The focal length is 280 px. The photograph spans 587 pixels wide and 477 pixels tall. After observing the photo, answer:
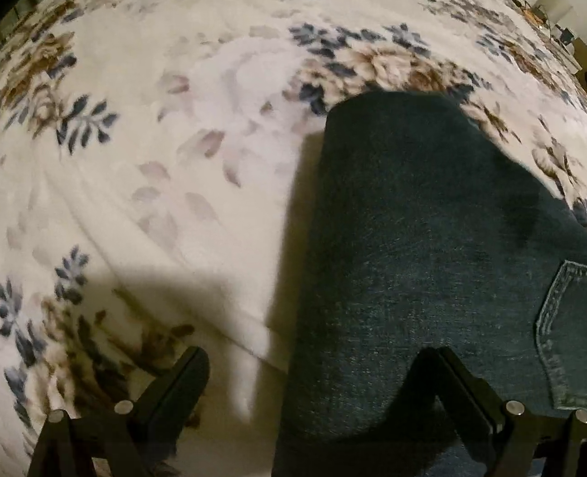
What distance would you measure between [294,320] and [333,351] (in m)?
0.04

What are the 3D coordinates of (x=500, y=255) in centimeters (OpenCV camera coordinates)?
(11.3, 0.7, 12.3)

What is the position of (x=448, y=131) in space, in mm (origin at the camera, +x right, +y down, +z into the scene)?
(94, -70, 146)

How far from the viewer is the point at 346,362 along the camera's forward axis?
0.10 m

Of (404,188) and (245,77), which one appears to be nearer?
(404,188)

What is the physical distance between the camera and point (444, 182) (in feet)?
0.43

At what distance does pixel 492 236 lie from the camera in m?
0.13

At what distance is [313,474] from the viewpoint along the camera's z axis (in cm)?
8.0

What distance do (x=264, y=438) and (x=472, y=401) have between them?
0.329 ft

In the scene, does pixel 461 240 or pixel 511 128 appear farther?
pixel 511 128

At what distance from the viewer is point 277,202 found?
0.15 m

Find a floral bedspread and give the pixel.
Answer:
(157, 164)

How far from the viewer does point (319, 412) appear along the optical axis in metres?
0.09

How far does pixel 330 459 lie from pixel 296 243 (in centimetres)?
10.5

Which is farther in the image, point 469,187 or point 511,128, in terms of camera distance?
point 511,128

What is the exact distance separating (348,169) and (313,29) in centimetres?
19.0

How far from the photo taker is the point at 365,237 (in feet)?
0.38

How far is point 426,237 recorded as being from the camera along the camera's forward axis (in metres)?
0.12
